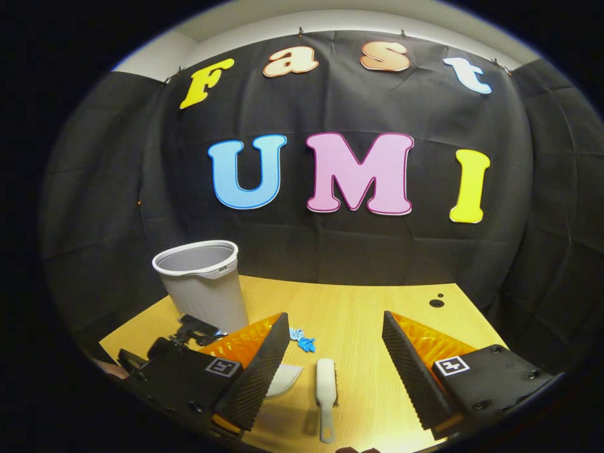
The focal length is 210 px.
What's the range from the camera to pixel 195,136 in centimetres? Digits only.
Answer: 61.5
In terms of depth, which comes first from the camera: pixel 370,263 or pixel 307,311?
Answer: pixel 307,311
Give the depth of pixel 275,152 relative to the camera. (Unit: centimetres) Digits only.
Answer: 58.2
Of pixel 444,167 and pixel 406,368, which is a longer way from the camera?
Answer: pixel 444,167
How far into the scene is pixel 277,119, counting from the camera in centimetres? Digits only.
Answer: 55.0
How far is pixel 307,311 to pixel 275,152 in centimetres? Digits only.
Answer: 53.8
